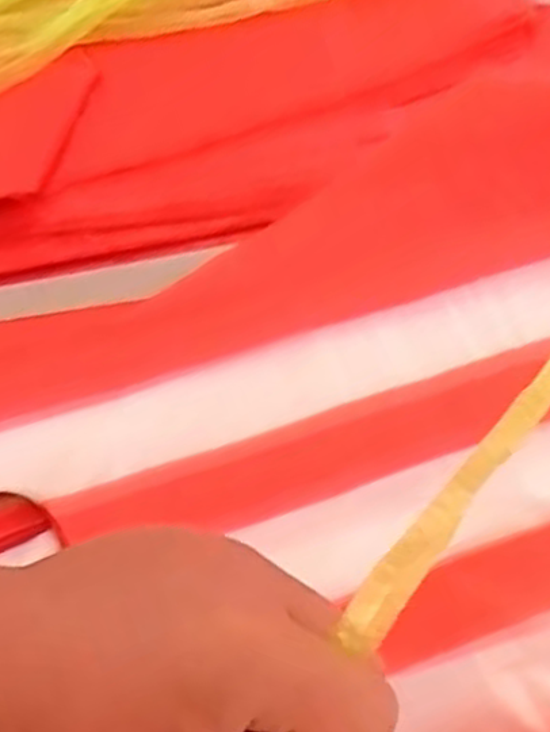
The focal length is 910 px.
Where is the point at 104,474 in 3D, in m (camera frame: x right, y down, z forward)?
(-0.066, 0.042, 0.344)

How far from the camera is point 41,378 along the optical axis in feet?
1.204

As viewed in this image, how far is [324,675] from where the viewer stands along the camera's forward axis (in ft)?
0.753

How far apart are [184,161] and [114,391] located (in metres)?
0.148

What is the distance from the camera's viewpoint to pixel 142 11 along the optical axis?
493mm

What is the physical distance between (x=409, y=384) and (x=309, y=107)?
0.186 metres

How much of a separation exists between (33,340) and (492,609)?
21.4 cm

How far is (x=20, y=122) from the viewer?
44.8 cm

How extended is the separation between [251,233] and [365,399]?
0.402ft

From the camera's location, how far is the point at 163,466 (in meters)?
0.349

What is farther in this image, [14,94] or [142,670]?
[14,94]

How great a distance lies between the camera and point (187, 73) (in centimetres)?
48.8

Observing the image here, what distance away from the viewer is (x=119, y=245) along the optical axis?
444 mm

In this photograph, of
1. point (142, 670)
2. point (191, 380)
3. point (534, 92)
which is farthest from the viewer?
point (534, 92)

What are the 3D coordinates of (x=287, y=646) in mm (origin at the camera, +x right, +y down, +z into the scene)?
(3, 70, 227)

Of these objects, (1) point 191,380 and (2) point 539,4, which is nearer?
(1) point 191,380

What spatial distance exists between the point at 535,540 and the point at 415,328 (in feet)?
0.323

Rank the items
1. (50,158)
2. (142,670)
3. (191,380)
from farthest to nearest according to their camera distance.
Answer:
(50,158)
(191,380)
(142,670)

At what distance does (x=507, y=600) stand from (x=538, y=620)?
0.014 meters

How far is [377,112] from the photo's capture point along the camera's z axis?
48.4cm

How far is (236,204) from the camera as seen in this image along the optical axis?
457mm

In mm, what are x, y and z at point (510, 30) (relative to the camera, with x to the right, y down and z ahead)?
(122, -177, 514)

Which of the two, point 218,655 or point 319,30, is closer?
point 218,655
